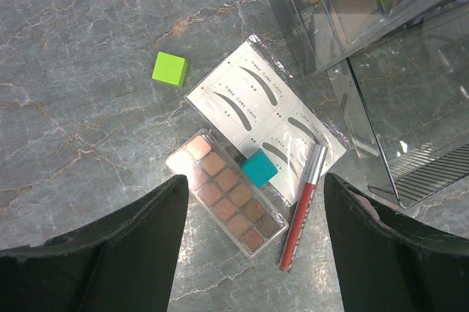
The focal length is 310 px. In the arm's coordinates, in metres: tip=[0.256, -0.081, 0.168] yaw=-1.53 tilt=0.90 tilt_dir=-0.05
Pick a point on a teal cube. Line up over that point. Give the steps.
Teal cube: at (259, 168)
Spot straight below the gripper: (240, 164)
Gap right in the image ≈ 0.017 m
Gap up in the image ≈ -0.003 m
Image right, in the arm's axes = (cos(yaw), sin(yaw)) = (cos(-1.53), sin(-1.53)) = (0.041, -0.999)
Image up, in the arm's axes = (-sin(yaw), cos(yaw)) = (0.999, 0.041)
Move = gap right × image right + gap up × image up = 0.017 × (0.041, -0.999) + (-0.003) × (0.999, 0.041) = (-0.002, -0.017) m
Goal = tip + move = (0.256, -0.081) + (-0.002, -0.017) = (0.254, -0.098) m
Length of the move = √((-0.002)² + (-0.017)²) = 0.017 m
Lined up to begin with (within 0.02 m)? 0.017 < 0.02, so yes
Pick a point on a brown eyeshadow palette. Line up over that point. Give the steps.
Brown eyeshadow palette: at (238, 205)
Spot straight below the gripper: (240, 164)
Gap right in the image ≈ -0.002 m
Gap up in the image ≈ -0.042 m
Image right, in the arm's axes = (cos(yaw), sin(yaw)) = (cos(-1.53), sin(-1.53)) = (0.041, -0.999)
Image up, in the arm's axes = (-sin(yaw), cos(yaw)) = (0.999, 0.041)
Move = gap right × image right + gap up × image up = -0.002 × (0.041, -0.999) + (-0.042) × (0.999, 0.041) = (-0.042, 0.000) m
Goal = tip + move = (0.256, -0.081) + (-0.042, 0.000) = (0.214, -0.081) m
Length of the move = √((-0.042)² + 0.000²) = 0.042 m
Lined up to begin with (within 0.02 m)? 0.042 ≥ 0.02, so no
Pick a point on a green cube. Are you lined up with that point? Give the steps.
Green cube: at (171, 64)
Spot straight below the gripper: (240, 164)
Gap right in the image ≈ -0.061 m
Gap up in the image ≈ 0.091 m
Image right, in the arm's axes = (cos(yaw), sin(yaw)) = (cos(-1.53), sin(-1.53)) = (0.041, -0.999)
Image up, in the arm's axes = (-sin(yaw), cos(yaw)) = (0.999, 0.041)
Move = gap right × image right + gap up × image up = -0.061 × (0.041, -0.999) + 0.091 × (0.999, 0.041) = (0.088, 0.065) m
Goal = tip + move = (0.256, -0.081) + (0.088, 0.065) = (0.344, -0.016) m
Length of the move = √(0.088² + 0.065²) = 0.109 m
Lined up (within 0.02 m)? 0.109 ≥ 0.02, so no
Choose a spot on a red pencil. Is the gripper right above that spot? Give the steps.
Red pencil: at (313, 168)
Spot straight below the gripper: (240, 164)
Gap right in the image ≈ 0.073 m
Gap up in the image ≈ -0.005 m
Image right, in the arm's axes = (cos(yaw), sin(yaw)) = (cos(-1.53), sin(-1.53)) = (0.041, -0.999)
Image up, in the arm's axes = (-sin(yaw), cos(yaw)) = (0.999, 0.041)
Move = gap right × image right + gap up × image up = 0.073 × (0.041, -0.999) + (-0.005) × (0.999, 0.041) = (-0.002, -0.073) m
Goal = tip + move = (0.256, -0.081) + (-0.002, -0.073) = (0.254, -0.154) m
Length of the move = √((-0.002)² + (-0.073)²) = 0.073 m
Lined up (within 0.02 m)? 0.073 ≥ 0.02, so no
